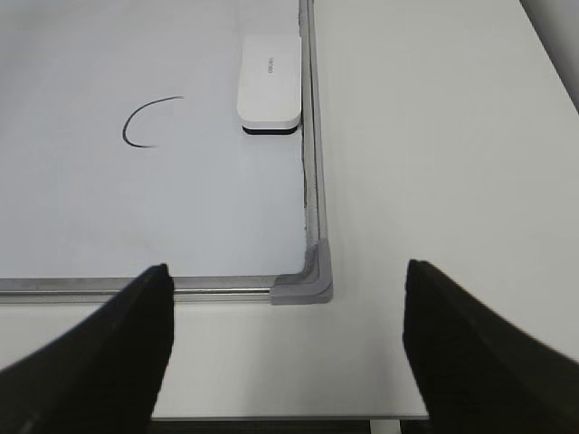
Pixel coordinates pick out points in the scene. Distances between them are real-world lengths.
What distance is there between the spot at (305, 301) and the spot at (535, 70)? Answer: About 361 millimeters
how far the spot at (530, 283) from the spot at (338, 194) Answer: About 164 millimeters
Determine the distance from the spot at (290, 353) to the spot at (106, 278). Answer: About 153 millimeters
